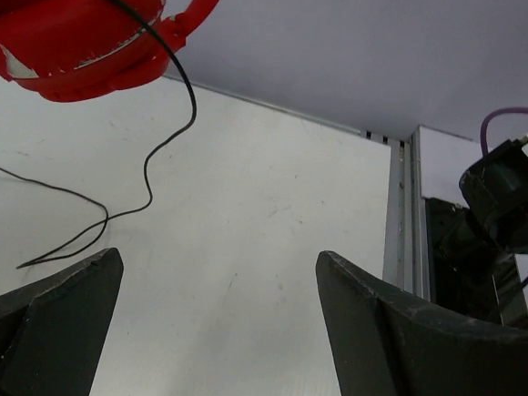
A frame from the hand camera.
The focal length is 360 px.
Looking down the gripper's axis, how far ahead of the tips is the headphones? 8.1 cm
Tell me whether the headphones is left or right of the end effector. left
